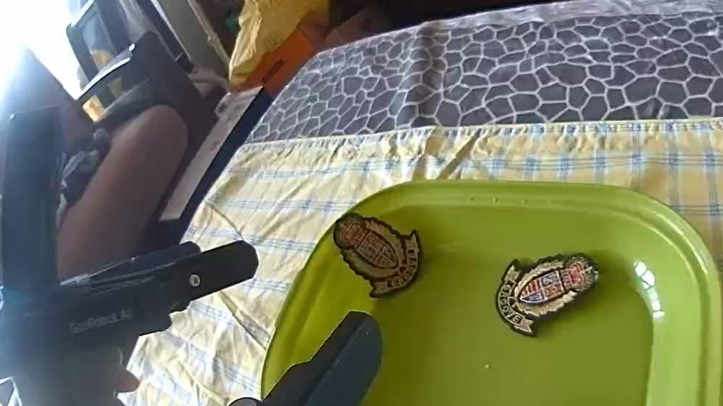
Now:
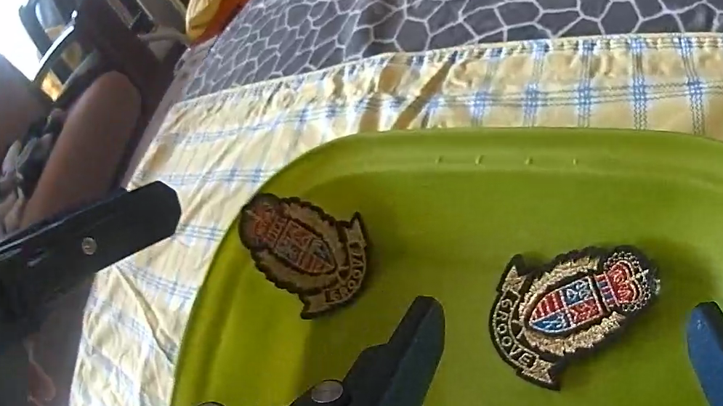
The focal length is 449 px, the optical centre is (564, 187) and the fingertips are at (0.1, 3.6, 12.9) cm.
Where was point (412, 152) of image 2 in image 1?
[452, 194]
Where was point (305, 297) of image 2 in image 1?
[374, 283]
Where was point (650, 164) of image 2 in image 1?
[593, 204]
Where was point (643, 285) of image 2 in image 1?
[588, 275]
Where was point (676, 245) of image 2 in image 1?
[610, 253]
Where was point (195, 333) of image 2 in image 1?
[291, 306]
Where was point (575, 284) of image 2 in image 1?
[549, 275]
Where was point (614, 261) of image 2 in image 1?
[572, 262]
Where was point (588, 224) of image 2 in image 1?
[559, 240]
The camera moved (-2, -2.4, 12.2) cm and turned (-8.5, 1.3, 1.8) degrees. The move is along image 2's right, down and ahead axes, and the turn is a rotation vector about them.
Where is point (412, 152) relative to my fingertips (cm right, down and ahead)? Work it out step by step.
In image 1: (452, 194)
Lens distortion: too large to triangulate
Depth ≈ 18.2 cm
Right of the camera ≈ -6.4 cm
Down from the camera ≈ -1.5 cm
From the fingertips = (right, down, depth) - fingertips = (-6.4, -1.5, 18.2) - (0.1, 3.6, 12.9) = (-6.5, -5.1, 5.3) cm
Between the fingers? no
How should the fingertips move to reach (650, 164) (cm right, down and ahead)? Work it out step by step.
In image 1: (593, 204)
Lens distortion: small
With the camera's turn undone = (593, 204) rotated by (8.5, -1.3, -1.8) degrees = (582, 136)
Parallax in x = 582 - 650 = -68 px
Pixels from centre = 582 - 564 = 18 px
Depth = (focal length * move right - pixels from centre * move ahead) / parallax = (449 * (-2) - 18 * 12.2) / (-68) = (-898 - 219.6) / (-68) = -1117.6 / (-68) = 16.4 cm
Right of the camera = (x - centre x) * depth / focal length = (650 - 564) * 16.4 / 449 = 3.1 cm
Down from the camera = (y - centre y) * depth / focal length = (164 - 187) * 16.4 / 449 = -0.8 cm
From the fingertips = (right, down, depth) - fingertips = (3.1, -0.8, 16.4) - (0.1, 3.6, 12.9) = (3.0, -4.4, 3.5) cm
Between the fingers? no
